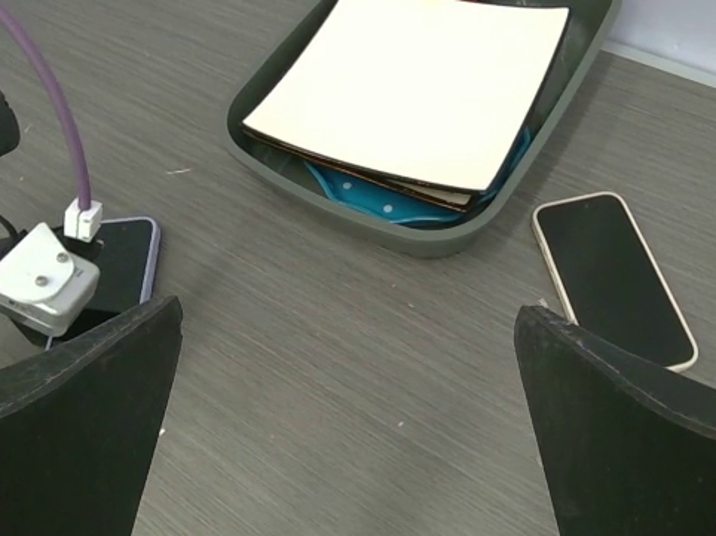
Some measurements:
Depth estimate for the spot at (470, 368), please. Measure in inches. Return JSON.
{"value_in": 16.6}

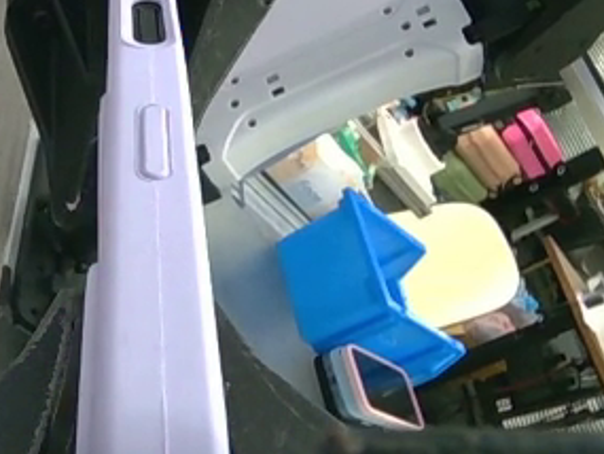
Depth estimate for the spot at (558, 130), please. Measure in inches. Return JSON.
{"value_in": 179.8}

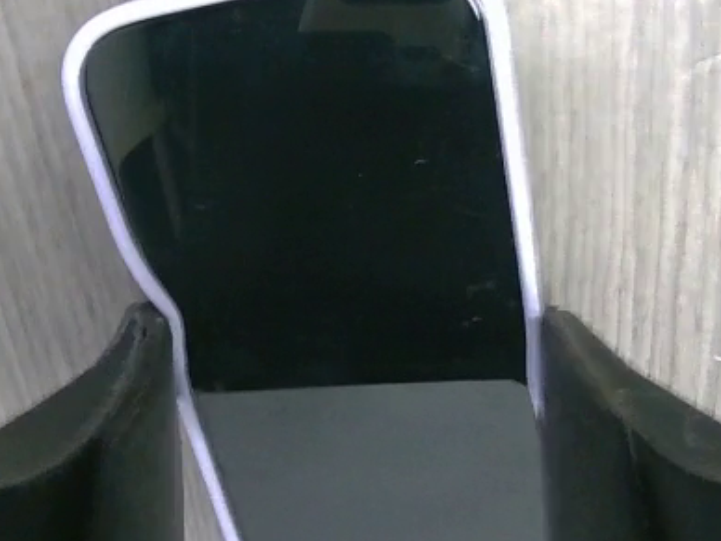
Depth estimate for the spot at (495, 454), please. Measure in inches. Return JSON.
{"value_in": 3.8}

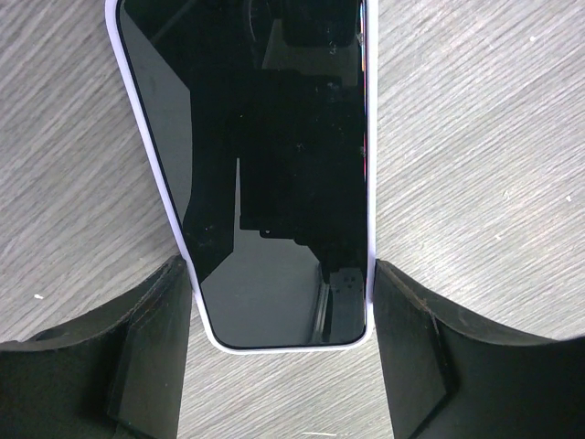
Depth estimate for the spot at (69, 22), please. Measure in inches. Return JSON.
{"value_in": 4.2}

